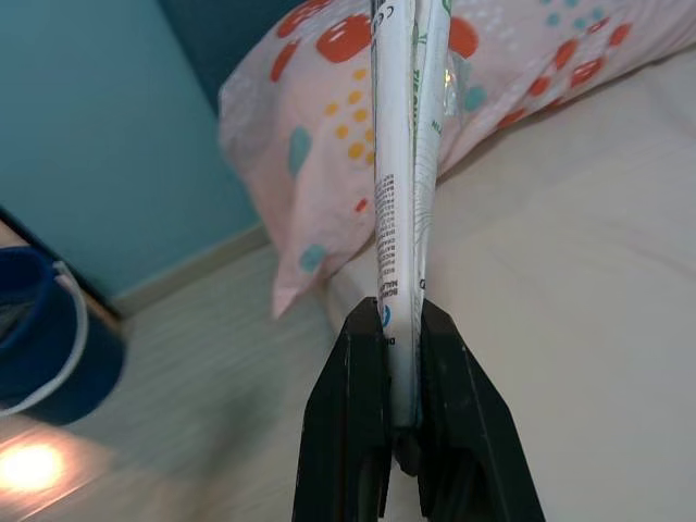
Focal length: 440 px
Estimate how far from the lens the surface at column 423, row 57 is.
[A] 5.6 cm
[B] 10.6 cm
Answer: [B] 10.6 cm
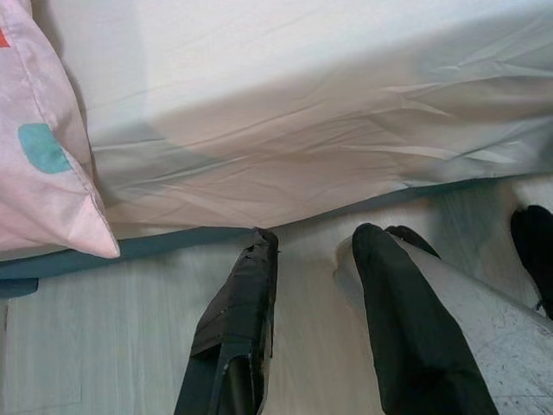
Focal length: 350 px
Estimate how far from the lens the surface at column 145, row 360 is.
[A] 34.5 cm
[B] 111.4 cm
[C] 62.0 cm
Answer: [C] 62.0 cm
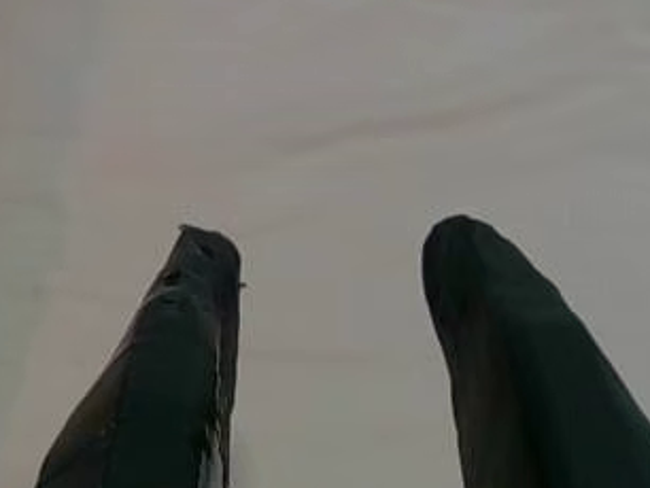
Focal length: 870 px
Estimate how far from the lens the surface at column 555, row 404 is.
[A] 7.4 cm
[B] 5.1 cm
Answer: [A] 7.4 cm
